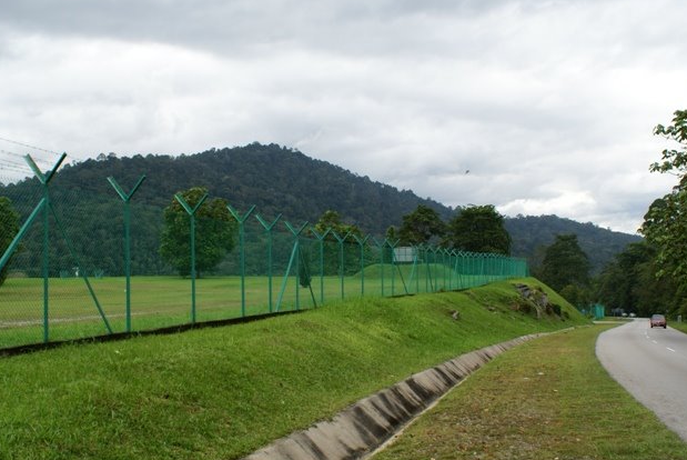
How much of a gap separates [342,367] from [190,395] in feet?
17.4

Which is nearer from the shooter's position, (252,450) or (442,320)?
(252,450)

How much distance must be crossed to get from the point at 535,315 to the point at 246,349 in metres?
38.7

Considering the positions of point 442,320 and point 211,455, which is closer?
point 211,455

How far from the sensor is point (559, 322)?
51538 millimetres

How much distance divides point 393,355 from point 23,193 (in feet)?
32.0

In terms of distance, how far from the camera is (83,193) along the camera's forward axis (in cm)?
1088

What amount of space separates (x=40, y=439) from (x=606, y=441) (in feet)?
20.7

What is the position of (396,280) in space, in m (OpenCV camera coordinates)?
(2.31, 2.21, 30.90)

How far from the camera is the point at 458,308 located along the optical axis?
31.8 m

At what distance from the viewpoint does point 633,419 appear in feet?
32.4

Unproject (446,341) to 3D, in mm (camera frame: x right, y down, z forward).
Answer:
(3188, 3460, 21951)

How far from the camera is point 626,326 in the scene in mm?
59914

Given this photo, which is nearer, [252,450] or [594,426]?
[252,450]

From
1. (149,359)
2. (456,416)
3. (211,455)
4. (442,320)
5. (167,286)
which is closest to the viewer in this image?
(211,455)

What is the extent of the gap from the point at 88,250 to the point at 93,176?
147 feet

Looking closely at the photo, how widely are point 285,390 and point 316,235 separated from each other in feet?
37.2

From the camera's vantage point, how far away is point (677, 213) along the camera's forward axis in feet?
93.0

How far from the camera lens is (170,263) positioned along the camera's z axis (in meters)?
13.1

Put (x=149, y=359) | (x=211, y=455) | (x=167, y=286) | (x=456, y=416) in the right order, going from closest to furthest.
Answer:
1. (x=211, y=455)
2. (x=149, y=359)
3. (x=456, y=416)
4. (x=167, y=286)

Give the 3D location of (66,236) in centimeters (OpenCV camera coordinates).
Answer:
(-414, 9, 1036)

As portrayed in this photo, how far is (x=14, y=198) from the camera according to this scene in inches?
367

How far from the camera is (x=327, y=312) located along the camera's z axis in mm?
18334
